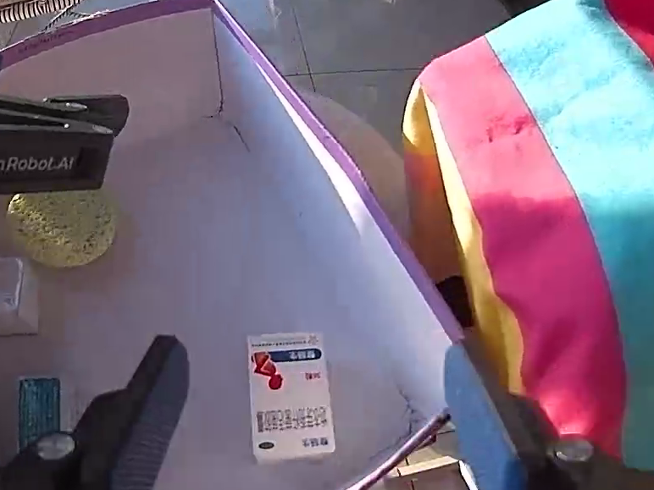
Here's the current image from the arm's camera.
- If you counted objects on each side of the photo's vertical midline, which side's count, right or left, would leave out the teal-labelled packet at 41,410?
[A] right
[B] left
- A
- Which image direction, right or left, takes a centred tool toward the round yellow sponge?
[A] right
[B] left
- B
- Would the centre of the photo get closer to the round yellow sponge if the round yellow sponge were nudged slightly leftward?
[A] yes
[B] no
- B
- Poking the teal-labelled packet at 41,410 so it moves toward the image's vertical centre line: left or right side?
[A] right
[B] left
- B
